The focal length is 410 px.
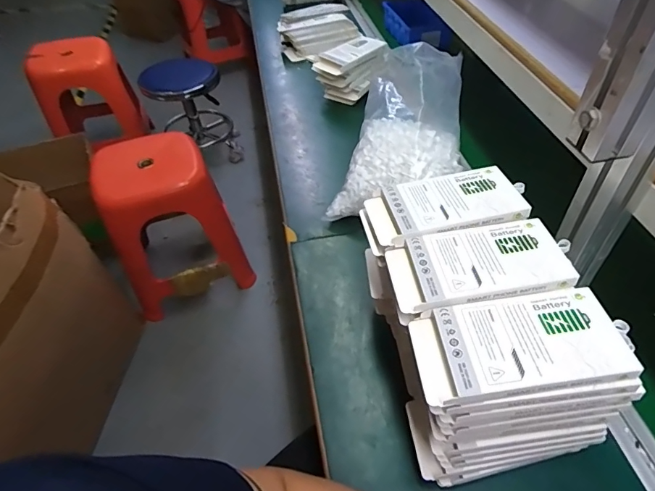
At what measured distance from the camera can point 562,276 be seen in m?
0.333

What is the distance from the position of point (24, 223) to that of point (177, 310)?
588 millimetres

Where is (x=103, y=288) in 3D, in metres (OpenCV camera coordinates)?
(-0.597, 0.116, 1.180)

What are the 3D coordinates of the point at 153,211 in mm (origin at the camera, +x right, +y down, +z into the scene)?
(-456, -90, 1148)

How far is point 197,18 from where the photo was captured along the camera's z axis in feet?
6.949

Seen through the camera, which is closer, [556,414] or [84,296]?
[556,414]

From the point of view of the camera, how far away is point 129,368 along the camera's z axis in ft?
4.273

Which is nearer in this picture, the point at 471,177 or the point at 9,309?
the point at 471,177

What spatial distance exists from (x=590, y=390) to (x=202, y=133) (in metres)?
1.891

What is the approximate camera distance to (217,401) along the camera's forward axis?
4.512ft

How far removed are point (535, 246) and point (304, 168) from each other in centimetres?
46.9

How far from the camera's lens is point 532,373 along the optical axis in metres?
0.279

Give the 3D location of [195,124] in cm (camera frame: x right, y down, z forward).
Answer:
(-57.5, -53.6, 189.8)

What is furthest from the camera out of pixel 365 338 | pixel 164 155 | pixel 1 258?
pixel 164 155

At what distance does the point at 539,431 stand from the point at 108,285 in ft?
3.943

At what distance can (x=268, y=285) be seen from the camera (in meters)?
1.432

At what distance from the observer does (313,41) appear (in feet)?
3.334

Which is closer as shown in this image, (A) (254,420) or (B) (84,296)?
(B) (84,296)

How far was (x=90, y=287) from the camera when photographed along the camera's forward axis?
43.21 inches

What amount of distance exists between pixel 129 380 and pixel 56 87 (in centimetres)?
108.9

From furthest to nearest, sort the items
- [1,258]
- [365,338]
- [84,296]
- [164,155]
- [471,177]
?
1. [164,155]
2. [84,296]
3. [1,258]
4. [365,338]
5. [471,177]

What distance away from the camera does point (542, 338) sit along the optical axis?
0.297m

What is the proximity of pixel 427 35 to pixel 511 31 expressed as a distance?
282 mm
